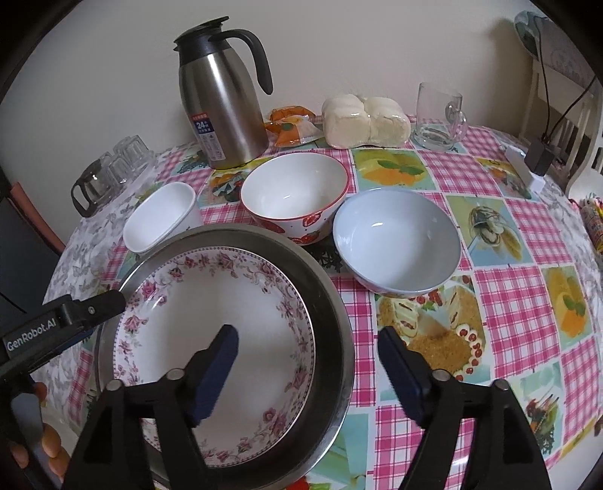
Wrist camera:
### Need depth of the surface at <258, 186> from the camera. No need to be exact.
Approx. 251 millimetres

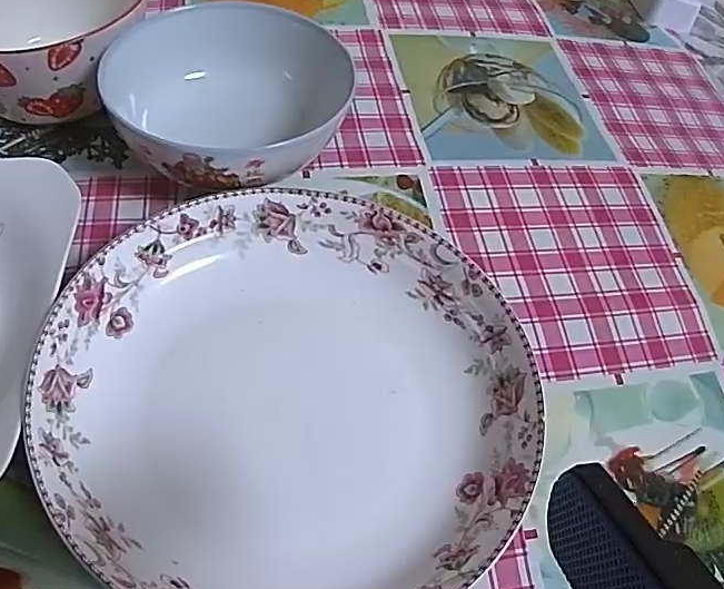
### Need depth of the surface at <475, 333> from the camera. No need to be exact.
Approx. 265 millimetres

